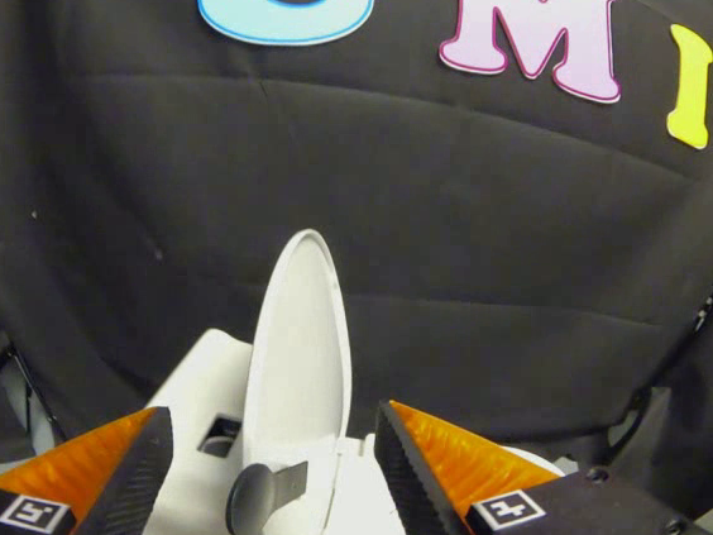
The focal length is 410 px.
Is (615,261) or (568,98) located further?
(615,261)

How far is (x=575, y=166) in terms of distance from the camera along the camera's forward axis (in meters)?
0.619

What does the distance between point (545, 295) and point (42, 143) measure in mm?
1065

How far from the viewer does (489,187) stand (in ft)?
2.085

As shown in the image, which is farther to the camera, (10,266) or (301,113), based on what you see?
(10,266)

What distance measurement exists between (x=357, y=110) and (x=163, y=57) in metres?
0.327

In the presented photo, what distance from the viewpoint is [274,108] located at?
562 millimetres

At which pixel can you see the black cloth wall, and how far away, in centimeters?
(472, 221), 66.5 centimeters

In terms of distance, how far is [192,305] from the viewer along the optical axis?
0.759m

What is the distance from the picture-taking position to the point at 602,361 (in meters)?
0.869

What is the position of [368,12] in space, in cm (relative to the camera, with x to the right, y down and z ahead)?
(3.8, -42.2, 48.3)

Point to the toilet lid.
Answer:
(297, 350)

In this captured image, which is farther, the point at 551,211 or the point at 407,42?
the point at 551,211

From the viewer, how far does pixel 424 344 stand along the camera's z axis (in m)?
0.794

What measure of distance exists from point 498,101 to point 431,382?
646mm

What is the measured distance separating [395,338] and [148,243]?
0.518 meters

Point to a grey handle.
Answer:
[259,496]

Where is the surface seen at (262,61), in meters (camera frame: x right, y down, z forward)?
(-0.129, -0.354, 0.525)

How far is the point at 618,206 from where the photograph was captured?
661 mm

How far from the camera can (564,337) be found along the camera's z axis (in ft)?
2.671
